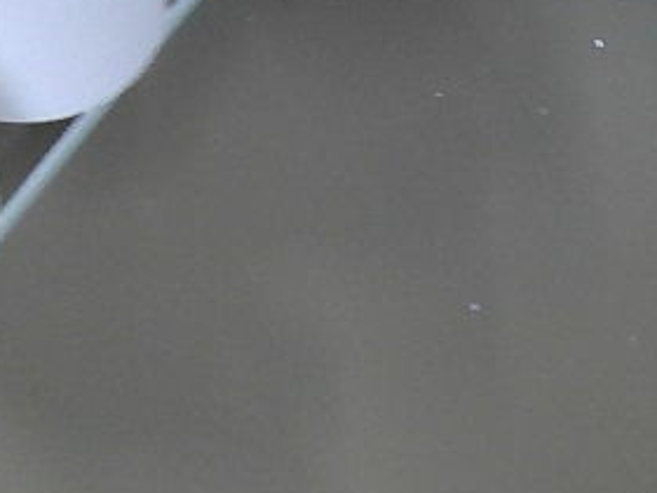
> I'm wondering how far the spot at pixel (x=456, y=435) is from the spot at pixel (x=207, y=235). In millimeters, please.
Around 111 millimetres.
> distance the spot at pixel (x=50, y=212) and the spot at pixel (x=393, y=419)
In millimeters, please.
Around 136 millimetres.
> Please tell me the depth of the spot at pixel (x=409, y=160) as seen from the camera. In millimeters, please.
Around 392 millimetres.
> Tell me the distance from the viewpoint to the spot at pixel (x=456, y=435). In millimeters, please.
Around 383 millimetres.
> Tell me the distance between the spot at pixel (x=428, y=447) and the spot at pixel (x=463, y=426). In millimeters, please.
Around 14 millimetres.
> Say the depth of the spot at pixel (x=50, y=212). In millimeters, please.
Around 385 millimetres.
